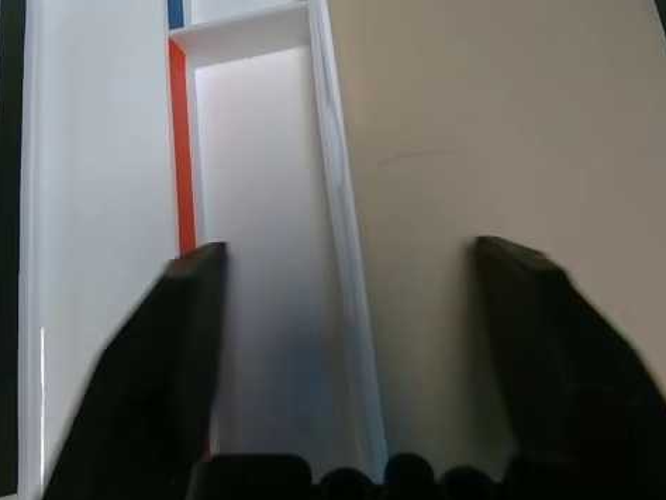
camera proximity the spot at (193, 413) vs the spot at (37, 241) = the spot at (193, 413)
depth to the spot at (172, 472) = 80 mm
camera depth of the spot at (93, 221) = 133 mm
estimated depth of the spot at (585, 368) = 76 mm
